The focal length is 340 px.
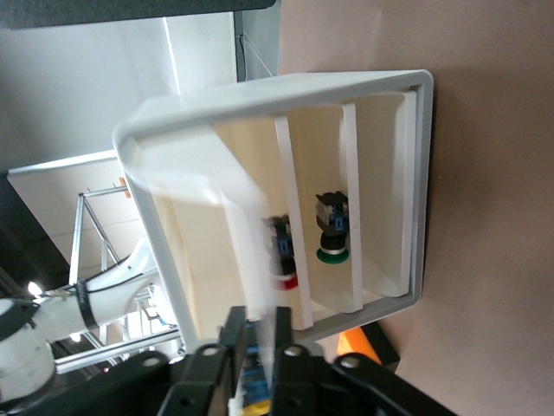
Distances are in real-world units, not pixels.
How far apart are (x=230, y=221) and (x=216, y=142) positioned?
98 mm

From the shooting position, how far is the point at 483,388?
35.4cm

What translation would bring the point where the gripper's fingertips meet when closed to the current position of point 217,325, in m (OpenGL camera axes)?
(-0.058, -0.062, -0.203)

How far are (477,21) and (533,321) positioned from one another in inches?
9.93

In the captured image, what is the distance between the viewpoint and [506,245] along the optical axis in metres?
0.288

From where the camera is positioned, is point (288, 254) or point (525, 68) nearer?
point (525, 68)

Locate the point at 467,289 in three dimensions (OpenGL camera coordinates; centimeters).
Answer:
(19.4, -8.1, -34.5)

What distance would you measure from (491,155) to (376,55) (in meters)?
0.193

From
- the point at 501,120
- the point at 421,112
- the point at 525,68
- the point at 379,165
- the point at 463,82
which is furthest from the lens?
the point at 379,165

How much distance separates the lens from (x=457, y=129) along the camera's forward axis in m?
0.311

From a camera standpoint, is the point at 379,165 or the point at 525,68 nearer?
the point at 525,68

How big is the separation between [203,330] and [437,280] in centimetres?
27.0

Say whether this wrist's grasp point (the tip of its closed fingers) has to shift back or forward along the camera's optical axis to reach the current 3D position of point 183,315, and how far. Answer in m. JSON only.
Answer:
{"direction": "forward", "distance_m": 0.152}

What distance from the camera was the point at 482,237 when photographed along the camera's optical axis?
31.1cm

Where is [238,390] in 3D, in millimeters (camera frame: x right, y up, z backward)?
(-18, -79, -147)

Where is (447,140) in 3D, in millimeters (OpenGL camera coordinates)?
(164, 69, -325)

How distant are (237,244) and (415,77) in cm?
25.2

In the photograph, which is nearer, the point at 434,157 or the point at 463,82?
the point at 463,82

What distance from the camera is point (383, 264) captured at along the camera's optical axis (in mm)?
442

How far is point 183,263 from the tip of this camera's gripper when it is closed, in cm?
19.1

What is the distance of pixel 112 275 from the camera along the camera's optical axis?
27.21 inches

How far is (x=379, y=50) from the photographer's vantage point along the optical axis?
394 mm

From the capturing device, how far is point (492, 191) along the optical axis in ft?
0.949

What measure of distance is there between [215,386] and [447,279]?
34.4 centimetres

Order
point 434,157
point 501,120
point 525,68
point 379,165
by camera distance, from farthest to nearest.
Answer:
1. point 379,165
2. point 434,157
3. point 501,120
4. point 525,68

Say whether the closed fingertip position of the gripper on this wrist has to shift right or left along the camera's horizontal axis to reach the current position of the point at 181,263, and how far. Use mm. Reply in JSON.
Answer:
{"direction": "left", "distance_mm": 86}

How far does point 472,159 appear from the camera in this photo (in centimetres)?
30.3
